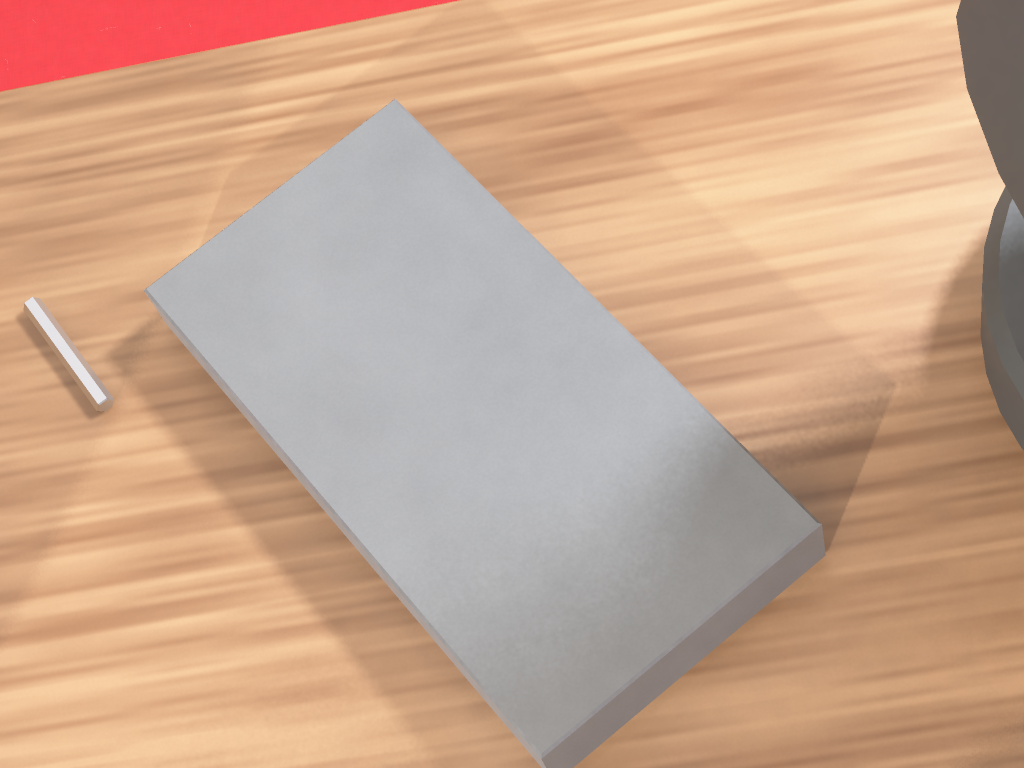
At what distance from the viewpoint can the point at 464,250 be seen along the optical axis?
58.4 cm

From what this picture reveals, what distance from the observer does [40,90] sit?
66.6 centimetres

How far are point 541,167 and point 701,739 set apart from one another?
180mm

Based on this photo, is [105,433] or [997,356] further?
[105,433]

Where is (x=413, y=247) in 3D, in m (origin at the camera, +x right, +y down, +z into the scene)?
(-0.027, -0.038, 0.588)

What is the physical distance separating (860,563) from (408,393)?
12.7cm

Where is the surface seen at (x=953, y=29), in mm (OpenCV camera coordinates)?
(129, -103, 615)

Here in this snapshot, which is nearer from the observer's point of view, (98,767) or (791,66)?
(98,767)

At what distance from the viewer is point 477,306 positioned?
0.575 meters

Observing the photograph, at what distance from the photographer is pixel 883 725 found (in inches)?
20.67

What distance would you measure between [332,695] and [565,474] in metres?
0.085

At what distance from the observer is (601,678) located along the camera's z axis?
0.521 meters

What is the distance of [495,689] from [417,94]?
0.201 meters

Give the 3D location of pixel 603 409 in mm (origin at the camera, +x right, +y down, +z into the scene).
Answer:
(24, 7, 554)

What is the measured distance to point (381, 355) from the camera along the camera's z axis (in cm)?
57.4

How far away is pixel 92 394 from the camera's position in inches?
23.82

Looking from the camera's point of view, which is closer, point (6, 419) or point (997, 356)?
point (997, 356)

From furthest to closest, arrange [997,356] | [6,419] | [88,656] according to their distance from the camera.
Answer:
[6,419] → [88,656] → [997,356]

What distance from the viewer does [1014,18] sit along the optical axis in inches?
17.20

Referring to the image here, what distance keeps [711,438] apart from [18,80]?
1392mm

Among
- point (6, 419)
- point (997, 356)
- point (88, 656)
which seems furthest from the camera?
point (6, 419)

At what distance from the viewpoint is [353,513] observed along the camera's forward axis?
1.816ft

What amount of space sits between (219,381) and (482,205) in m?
0.088
